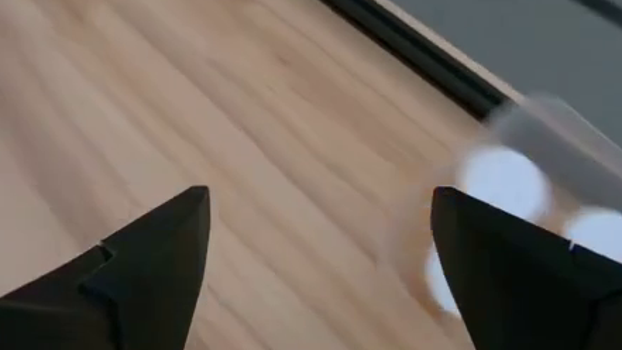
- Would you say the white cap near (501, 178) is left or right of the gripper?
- I'd say right.
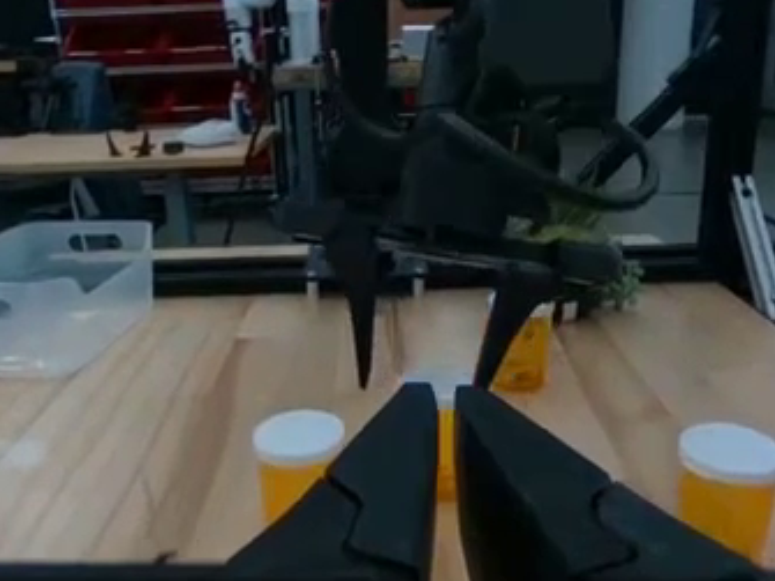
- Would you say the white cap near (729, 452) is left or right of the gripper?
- I'd say right.
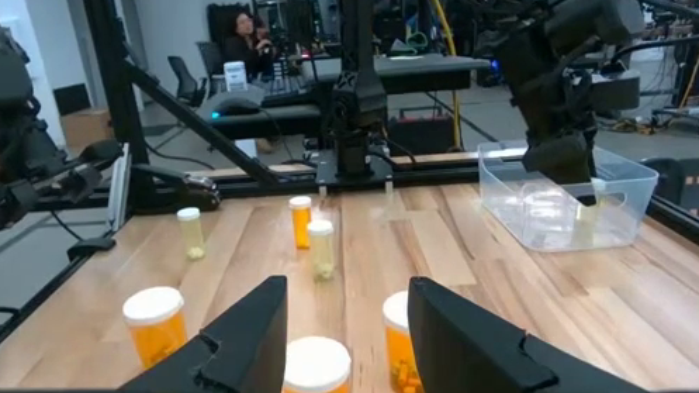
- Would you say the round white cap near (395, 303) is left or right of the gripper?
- I'd say right.
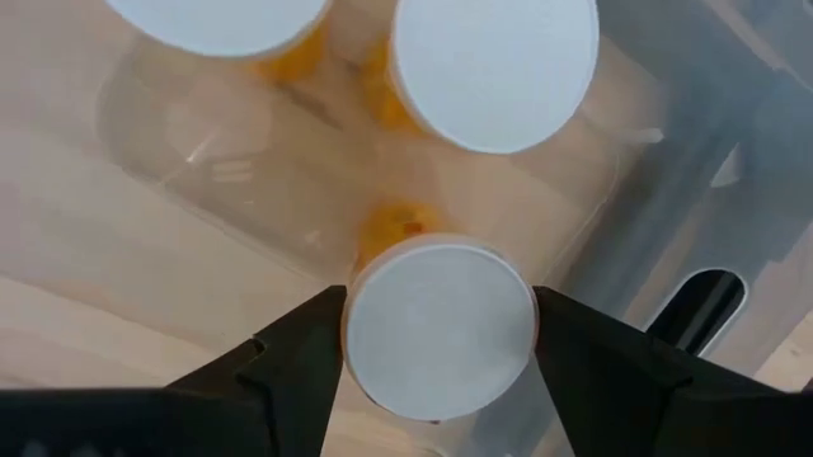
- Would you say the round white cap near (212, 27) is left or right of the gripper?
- I'd say left.
